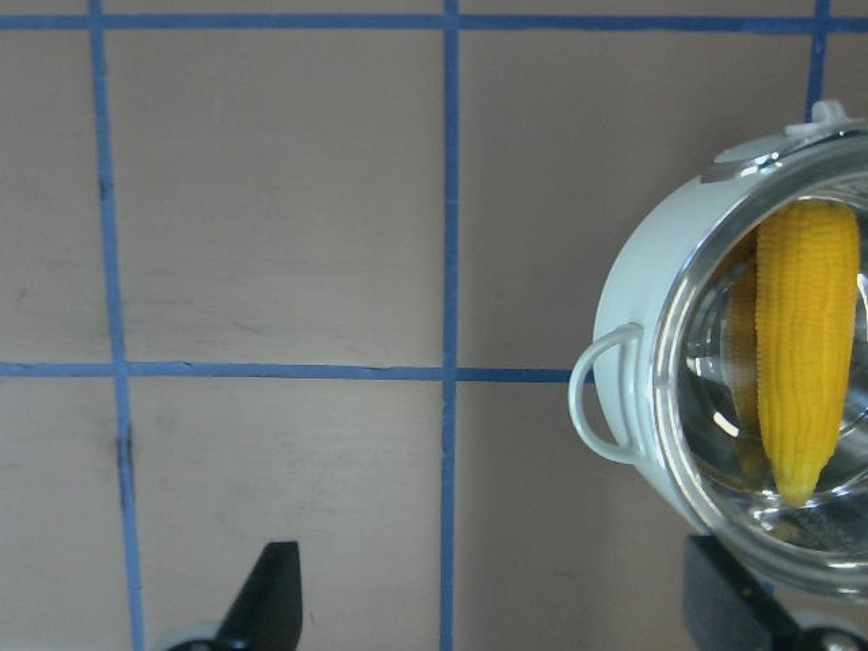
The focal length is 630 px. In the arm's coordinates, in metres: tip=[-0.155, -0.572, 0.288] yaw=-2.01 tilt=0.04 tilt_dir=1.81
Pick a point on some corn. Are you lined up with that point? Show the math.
Corn: pixel (809, 240)
Where the gripper would land: (467, 355)
Gap right in the picture ≈ 0.184 m
Gap up in the picture ≈ 0.078 m
Picture right, in the arm's axes = (cos(yaw), sin(yaw)) = (cos(-2.01), sin(-2.01)) = (-0.425, -0.905)
Picture up, in the arm's axes = (-sin(yaw), cos(yaw)) = (0.905, -0.425)
Move = gap right × picture right + gap up × picture up = 0.184 × (-0.425, -0.905) + 0.078 × (0.905, -0.425) = (-0.008, -0.200) m
Goal = tip + move = (-0.155, -0.572) + (-0.008, -0.200) = (-0.163, -0.772) m
Length of the move = √((-0.008)² + (-0.200)²) = 0.200 m
Lined up (within 0.02 m)? 0.200 ≥ 0.02, so no
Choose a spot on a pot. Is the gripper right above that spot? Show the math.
Pot: pixel (653, 358)
Where the gripper would land: (467, 355)
Gap right in the picture ≈ 0.090 m
Gap up in the picture ≈ 0.021 m
Picture right, in the arm's axes = (cos(yaw), sin(yaw)) = (cos(-2.01), sin(-2.01)) = (-0.425, -0.905)
Picture up, in the arm's axes = (-sin(yaw), cos(yaw)) = (0.905, -0.425)
Move = gap right × picture right + gap up × picture up = 0.090 × (-0.425, -0.905) + 0.021 × (0.905, -0.425) = (-0.019, -0.090) m
Goal = tip + move = (-0.155, -0.572) + (-0.019, -0.090) = (-0.174, -0.662) m
Length of the move = √((-0.019)² + (-0.090)²) = 0.092 m
Lined up (within 0.02 m)? 0.092 ≥ 0.02, so no
